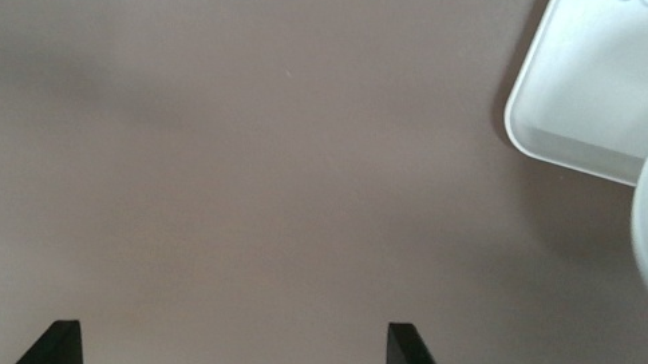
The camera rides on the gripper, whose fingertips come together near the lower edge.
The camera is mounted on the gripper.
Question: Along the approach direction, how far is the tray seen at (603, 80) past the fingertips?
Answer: 0.22 meters.

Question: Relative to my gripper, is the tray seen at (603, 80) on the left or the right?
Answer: Right.

